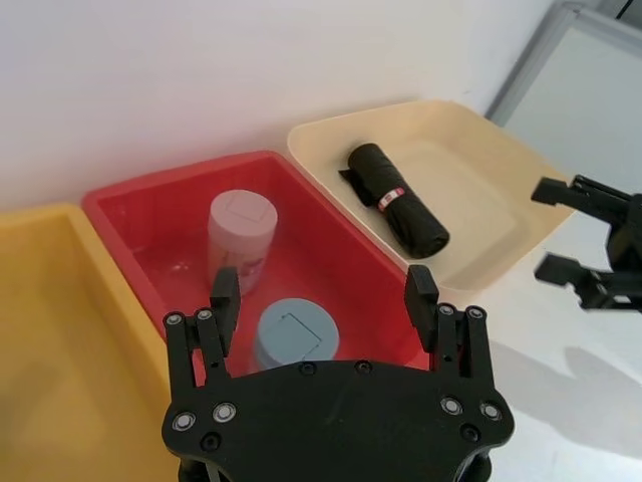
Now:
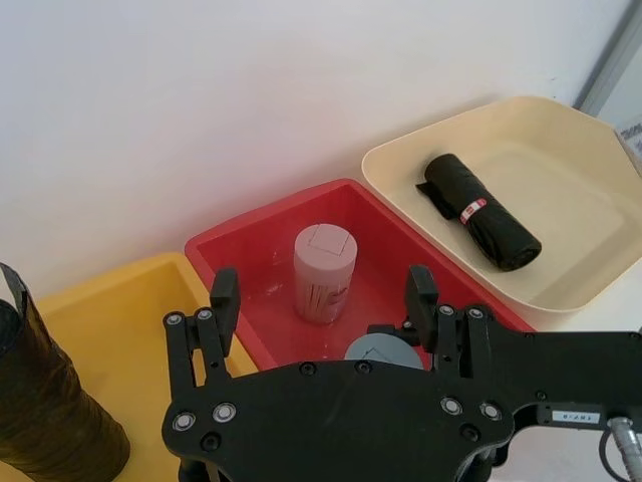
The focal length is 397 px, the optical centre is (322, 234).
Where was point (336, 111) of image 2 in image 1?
[266, 80]
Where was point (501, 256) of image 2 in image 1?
[414, 243]
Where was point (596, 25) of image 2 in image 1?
[506, 49]
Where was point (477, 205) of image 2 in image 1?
[396, 193]
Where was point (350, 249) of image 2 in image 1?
[270, 218]
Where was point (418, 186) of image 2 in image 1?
[341, 172]
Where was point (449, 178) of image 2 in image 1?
[371, 166]
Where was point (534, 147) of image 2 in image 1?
[447, 149]
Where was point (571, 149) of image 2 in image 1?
[478, 154]
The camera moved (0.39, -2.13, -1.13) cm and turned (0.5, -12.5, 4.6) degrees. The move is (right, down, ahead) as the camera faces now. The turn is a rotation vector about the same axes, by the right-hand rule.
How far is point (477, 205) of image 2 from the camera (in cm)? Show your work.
Same point in image 1: (396, 193)
Lens distortion: small
With the camera's turn undone = (396, 193) rotated by (-0.5, 12.5, -4.6) degrees = (487, 184)
Disparity in y = 184 - 205 = -21 px
Pixels from centre = 184 - 234 = -50 px
Depth = (focal length * move down - pixels from centre * move ahead) / disparity = (397 * (-2.13) - (-50) * (-1.13)) / (-21) = (-845.61 - 56.5) / (-21) = -902.11 / (-21) = 43.0 cm
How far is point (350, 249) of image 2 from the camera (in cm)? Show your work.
Same point in image 1: (270, 218)
Lens distortion: small
With the camera's turn undone = (270, 218) rotated by (-0.5, 12.5, -4.6) degrees = (356, 222)
Disparity in y = 222 - 249 = -27 px
Pixels from centre = 222 - 234 = -12 px
Depth = (focal length * move down - pixels from centre * move ahead) / disparity = (397 * (-2.13) - (-12) * (-1.13)) / (-27) = (-845.61 - 13.56) / (-27) = -859.17 / (-27) = 31.8 cm
